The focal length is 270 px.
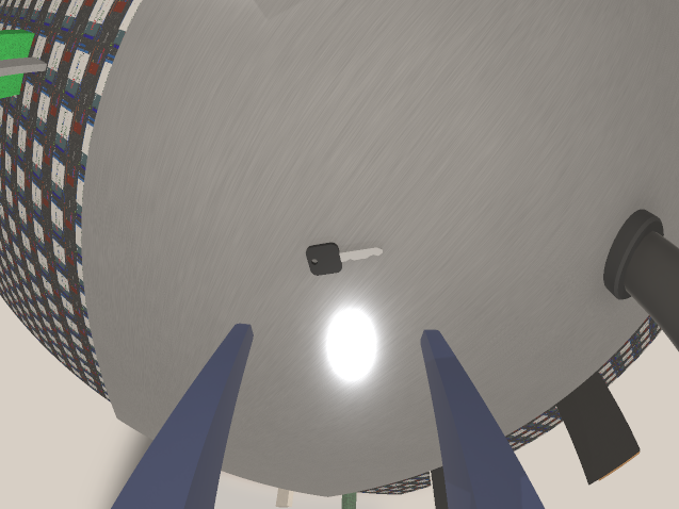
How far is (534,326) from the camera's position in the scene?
186mm

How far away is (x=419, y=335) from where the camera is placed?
19.0 centimetres

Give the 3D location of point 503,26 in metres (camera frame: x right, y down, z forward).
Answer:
(0.089, -0.124, 0.086)

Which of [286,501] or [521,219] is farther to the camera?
[286,501]

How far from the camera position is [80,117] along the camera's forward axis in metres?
0.77

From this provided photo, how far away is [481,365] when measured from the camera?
0.691ft

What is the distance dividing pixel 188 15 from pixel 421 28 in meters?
0.13

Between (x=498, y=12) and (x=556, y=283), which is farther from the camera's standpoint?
(x=556, y=283)

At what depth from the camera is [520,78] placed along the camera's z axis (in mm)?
100

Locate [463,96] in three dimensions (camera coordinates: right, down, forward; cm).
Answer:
(6.4, -8.2, 11.0)

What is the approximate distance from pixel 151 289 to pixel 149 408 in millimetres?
317

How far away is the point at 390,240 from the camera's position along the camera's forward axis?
0.499 ft

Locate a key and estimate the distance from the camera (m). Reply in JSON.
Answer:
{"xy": [335, 257], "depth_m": 0.155}

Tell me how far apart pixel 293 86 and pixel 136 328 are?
261 millimetres

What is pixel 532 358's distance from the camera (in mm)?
209

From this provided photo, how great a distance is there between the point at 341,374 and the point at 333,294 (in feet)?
0.29

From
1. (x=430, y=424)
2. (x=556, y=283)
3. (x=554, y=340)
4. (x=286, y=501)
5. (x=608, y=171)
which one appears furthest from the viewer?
(x=286, y=501)

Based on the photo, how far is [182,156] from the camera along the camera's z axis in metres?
0.13
